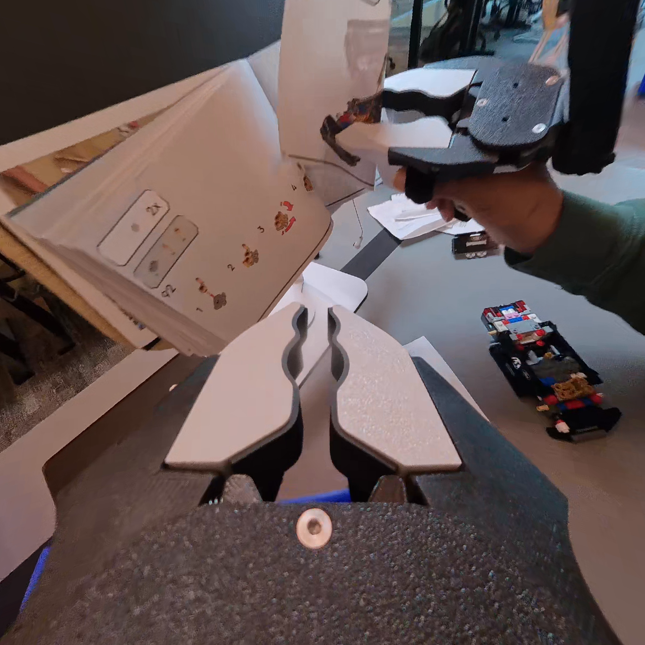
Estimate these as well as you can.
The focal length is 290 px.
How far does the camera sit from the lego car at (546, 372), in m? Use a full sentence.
From the lens, the lego car at (546, 372) is about 0.302 m away.
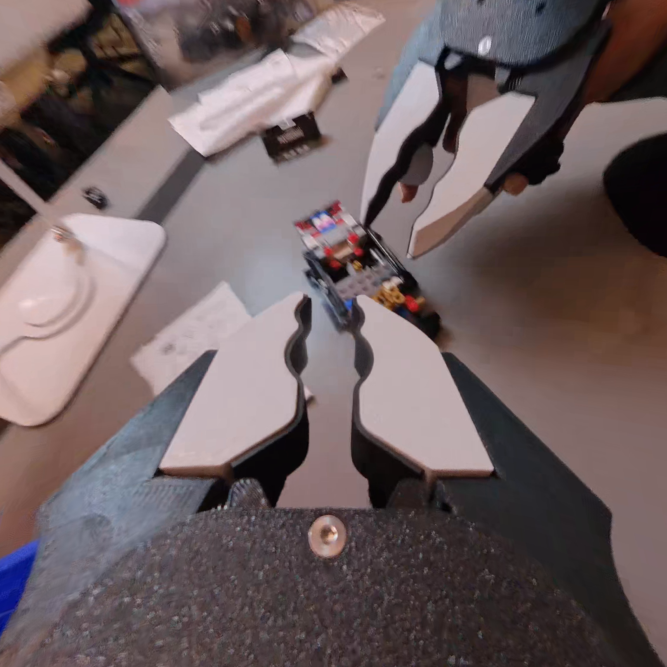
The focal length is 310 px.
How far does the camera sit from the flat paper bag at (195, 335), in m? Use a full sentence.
From the lens, the flat paper bag at (195, 335) is about 0.275 m away.
